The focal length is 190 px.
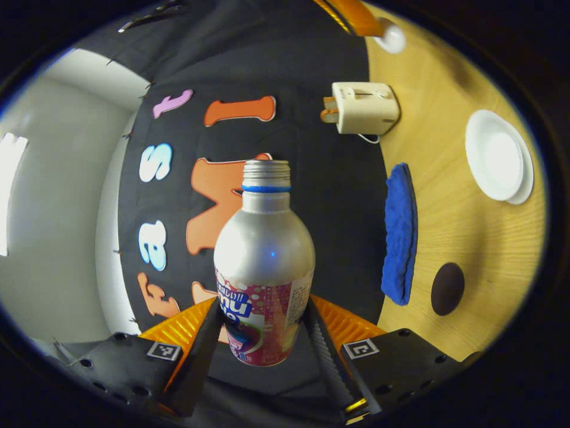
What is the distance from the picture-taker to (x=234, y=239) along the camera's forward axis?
0.095 m

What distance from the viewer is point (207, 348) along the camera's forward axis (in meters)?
0.075

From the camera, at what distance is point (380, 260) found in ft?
1.592

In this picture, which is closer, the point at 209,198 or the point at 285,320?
the point at 285,320

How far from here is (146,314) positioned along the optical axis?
601mm

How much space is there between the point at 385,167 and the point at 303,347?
2.173 ft

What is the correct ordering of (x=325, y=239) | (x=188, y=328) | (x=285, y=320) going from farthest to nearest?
(x=325, y=239)
(x=285, y=320)
(x=188, y=328)

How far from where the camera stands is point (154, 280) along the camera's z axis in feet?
1.805

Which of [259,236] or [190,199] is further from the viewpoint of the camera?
[190,199]

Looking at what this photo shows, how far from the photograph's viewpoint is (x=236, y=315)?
0.322 ft

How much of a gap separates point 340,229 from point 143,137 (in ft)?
3.029

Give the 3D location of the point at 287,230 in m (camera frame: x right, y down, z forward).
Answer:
(0.001, 0.010, 0.098)

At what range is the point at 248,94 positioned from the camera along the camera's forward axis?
0.558m

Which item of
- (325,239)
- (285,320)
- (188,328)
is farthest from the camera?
(325,239)

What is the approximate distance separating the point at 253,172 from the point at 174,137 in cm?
72.0

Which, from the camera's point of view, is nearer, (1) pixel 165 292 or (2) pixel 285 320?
(2) pixel 285 320

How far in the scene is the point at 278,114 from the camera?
53.7cm

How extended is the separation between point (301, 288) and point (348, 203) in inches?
18.15

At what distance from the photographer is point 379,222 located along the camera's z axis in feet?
1.653

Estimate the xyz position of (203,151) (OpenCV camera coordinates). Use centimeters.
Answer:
(-26.7, -24.1, 56.7)

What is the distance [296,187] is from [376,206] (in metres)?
0.242

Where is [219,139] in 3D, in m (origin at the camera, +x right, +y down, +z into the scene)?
(-0.208, -0.284, 0.560)

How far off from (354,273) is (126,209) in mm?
932
